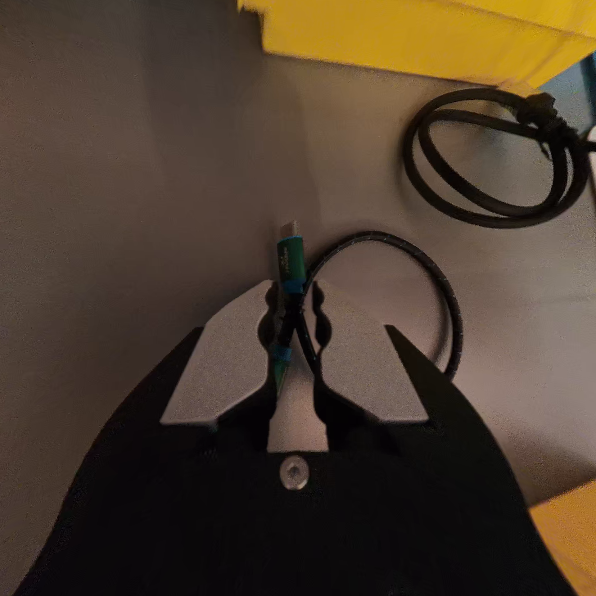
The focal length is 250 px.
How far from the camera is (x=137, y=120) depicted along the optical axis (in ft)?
0.481

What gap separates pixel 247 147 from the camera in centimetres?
16.4

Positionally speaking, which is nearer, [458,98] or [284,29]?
[284,29]

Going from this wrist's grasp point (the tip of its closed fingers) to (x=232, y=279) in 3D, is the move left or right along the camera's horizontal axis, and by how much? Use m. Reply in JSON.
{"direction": "left", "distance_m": 0.039}

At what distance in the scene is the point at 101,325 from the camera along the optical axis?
0.440 feet

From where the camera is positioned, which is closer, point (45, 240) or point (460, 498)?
point (460, 498)

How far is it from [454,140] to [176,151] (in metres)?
0.220

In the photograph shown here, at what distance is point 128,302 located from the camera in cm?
13.8

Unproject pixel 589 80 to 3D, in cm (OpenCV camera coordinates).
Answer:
(32.0, -23.8, 27.4)

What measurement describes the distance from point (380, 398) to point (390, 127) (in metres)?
0.211

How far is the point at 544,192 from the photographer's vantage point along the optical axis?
23.8 cm

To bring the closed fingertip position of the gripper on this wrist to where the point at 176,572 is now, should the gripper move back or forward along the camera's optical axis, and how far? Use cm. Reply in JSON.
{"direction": "back", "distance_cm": 10.6}

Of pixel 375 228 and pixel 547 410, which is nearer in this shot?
pixel 375 228

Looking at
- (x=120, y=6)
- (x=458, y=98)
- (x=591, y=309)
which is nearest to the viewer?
(x=120, y=6)

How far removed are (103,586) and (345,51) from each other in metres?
0.266

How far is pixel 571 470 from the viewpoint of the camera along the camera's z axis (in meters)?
0.212

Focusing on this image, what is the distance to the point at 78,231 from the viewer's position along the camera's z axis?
0.441 ft

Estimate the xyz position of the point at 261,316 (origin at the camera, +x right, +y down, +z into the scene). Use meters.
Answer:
(-0.015, 0.007, 0.100)

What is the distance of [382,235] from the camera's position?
178 millimetres

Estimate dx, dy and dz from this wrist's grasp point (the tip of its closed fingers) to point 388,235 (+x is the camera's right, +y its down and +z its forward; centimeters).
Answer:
(6.6, -3.8, 3.5)

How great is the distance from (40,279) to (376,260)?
0.198 meters

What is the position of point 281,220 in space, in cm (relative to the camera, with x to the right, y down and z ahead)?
(-1.1, -5.1, 16.6)

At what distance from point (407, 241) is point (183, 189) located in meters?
0.155

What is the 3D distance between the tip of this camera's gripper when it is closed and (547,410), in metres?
0.245

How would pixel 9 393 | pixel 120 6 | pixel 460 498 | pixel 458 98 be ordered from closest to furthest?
1. pixel 460 498
2. pixel 9 393
3. pixel 120 6
4. pixel 458 98

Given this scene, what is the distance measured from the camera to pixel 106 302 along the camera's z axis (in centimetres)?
13.6

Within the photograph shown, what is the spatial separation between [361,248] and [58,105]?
0.639 ft
